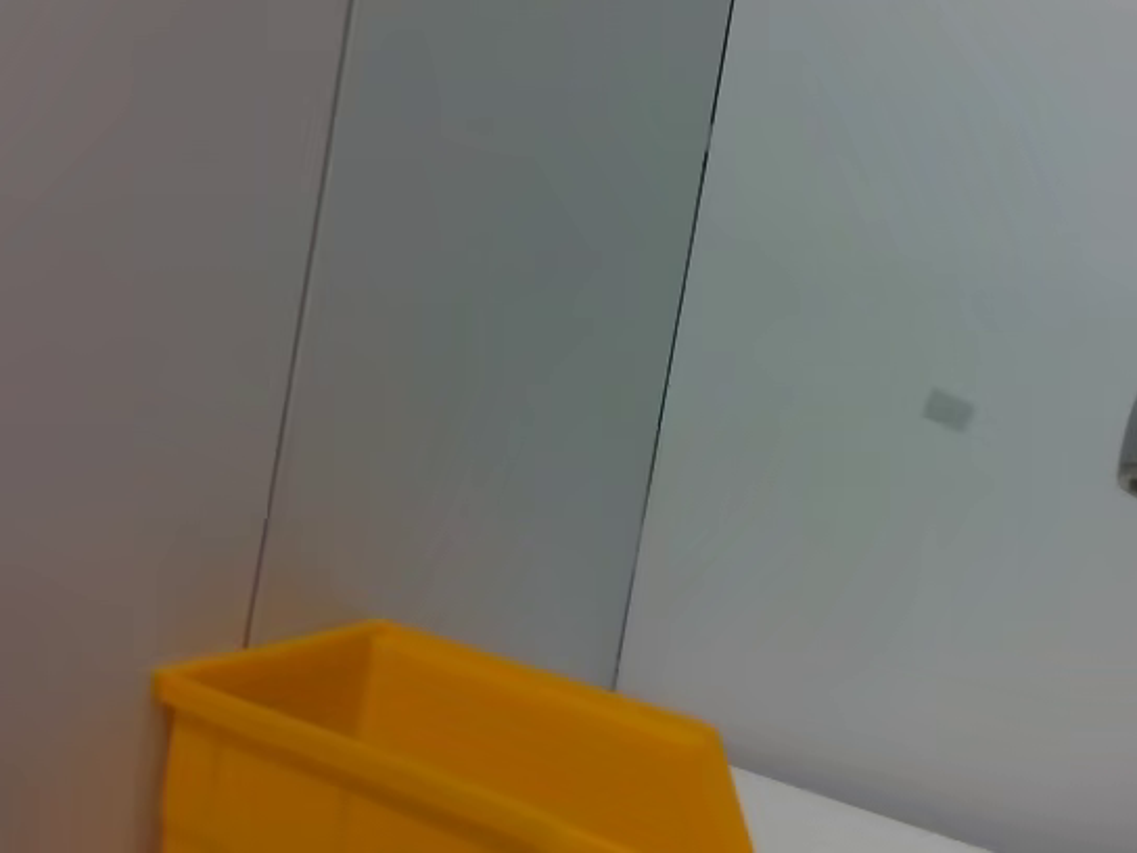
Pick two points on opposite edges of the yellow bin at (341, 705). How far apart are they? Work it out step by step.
True span ≈ 21.9 cm
Opposite edges: (172, 738), (717, 738)
Apparent span = 717 − 172 = 545 px
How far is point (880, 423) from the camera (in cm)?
88.7
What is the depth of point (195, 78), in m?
0.468
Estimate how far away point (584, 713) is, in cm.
56.7
